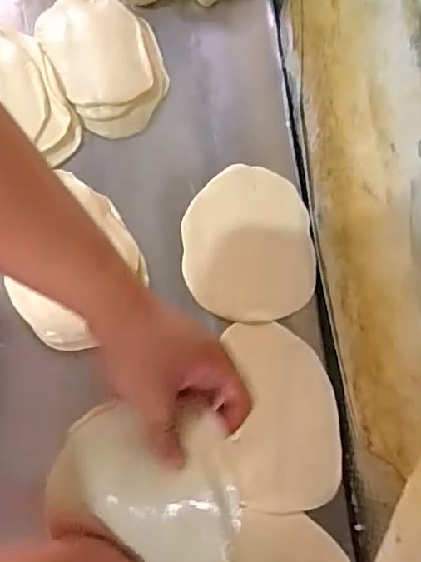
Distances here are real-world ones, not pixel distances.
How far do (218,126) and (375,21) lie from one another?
0.869 feet

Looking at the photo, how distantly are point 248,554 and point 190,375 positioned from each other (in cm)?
27.3

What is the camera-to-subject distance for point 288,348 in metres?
0.648

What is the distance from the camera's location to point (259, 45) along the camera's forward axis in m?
0.725

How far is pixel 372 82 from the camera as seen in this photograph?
0.484 metres

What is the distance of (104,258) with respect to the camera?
37.6cm

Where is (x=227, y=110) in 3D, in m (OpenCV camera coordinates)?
(0.023, -0.229, 0.704)

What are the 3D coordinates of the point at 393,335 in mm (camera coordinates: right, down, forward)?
(165, 48, 514)

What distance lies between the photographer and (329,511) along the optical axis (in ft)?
1.998

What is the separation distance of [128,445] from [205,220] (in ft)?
1.041

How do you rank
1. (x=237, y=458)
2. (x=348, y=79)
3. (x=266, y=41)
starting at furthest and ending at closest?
(x=266, y=41), (x=237, y=458), (x=348, y=79)

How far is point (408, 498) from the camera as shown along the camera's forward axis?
0.358 metres

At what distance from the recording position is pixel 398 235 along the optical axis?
0.476 m

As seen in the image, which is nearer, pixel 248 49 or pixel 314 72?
pixel 314 72

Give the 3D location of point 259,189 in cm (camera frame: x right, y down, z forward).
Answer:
(6.1, -11.7, 68.1)

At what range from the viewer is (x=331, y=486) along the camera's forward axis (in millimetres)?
615

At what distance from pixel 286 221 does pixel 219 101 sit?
19.3cm

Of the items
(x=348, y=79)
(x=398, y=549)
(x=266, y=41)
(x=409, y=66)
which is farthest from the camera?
(x=266, y=41)

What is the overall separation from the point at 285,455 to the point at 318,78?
0.438 m

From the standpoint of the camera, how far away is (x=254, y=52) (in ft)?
2.363

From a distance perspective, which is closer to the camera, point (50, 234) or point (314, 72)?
point (50, 234)

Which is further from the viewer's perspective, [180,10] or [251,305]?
[180,10]

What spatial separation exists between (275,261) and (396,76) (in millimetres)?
263
